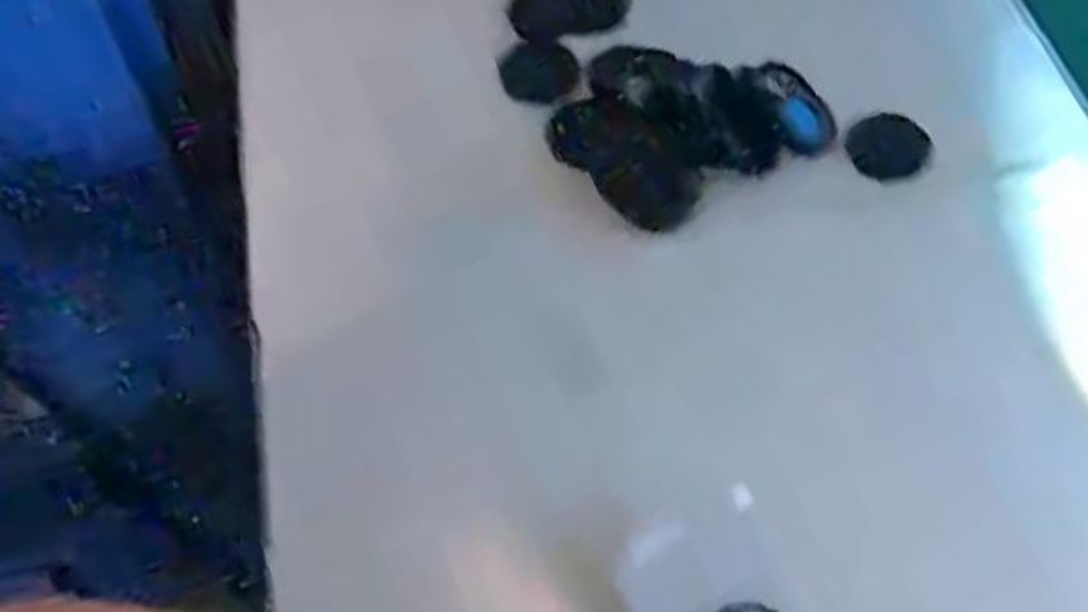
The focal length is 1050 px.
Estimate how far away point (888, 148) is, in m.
0.467
